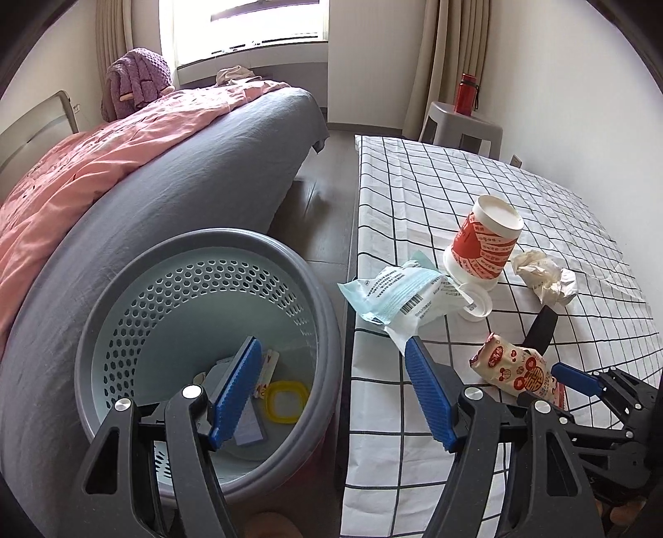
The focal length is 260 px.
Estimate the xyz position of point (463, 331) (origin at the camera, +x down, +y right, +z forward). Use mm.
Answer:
(44, 117, 206)

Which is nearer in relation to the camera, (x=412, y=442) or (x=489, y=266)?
(x=412, y=442)

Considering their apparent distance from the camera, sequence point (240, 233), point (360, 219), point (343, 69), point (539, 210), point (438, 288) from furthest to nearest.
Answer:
point (343, 69)
point (539, 210)
point (360, 219)
point (240, 233)
point (438, 288)

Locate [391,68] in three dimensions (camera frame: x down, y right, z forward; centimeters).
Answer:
(-148.9, 41.0, 127.2)

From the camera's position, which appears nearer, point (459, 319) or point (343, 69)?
point (459, 319)

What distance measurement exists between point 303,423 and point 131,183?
17.54 inches

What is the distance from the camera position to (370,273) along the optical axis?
0.23 meters

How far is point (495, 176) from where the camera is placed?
42.2 cm

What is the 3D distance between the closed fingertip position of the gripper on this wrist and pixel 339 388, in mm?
55

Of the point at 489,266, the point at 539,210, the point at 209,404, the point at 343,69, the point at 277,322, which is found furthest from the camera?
the point at 343,69

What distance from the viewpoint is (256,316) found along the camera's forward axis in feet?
1.07

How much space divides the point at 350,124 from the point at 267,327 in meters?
1.88

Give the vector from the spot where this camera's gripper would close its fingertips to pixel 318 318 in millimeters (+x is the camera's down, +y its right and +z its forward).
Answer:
(-9, -10, 54)

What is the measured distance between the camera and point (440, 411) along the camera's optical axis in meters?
0.07

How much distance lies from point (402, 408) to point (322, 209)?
1.00 metres

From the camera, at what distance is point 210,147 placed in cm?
41.0

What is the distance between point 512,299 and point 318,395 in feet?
0.75

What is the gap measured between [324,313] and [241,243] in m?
0.12

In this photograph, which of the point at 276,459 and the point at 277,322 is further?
the point at 277,322

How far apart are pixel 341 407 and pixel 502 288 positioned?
0.21 meters

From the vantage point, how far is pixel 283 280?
24.5 centimetres

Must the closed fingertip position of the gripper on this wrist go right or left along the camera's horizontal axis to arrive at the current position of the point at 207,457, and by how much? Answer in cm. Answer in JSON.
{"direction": "left", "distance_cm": 3.4}

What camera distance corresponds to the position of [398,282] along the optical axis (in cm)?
18.9

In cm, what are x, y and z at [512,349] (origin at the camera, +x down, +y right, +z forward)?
(5.4, 14.4, 16.3)

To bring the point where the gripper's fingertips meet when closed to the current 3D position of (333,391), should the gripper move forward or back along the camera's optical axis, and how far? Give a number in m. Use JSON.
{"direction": "forward", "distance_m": 0.025}

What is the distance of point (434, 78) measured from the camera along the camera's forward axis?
1124 millimetres

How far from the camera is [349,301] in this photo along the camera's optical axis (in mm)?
183
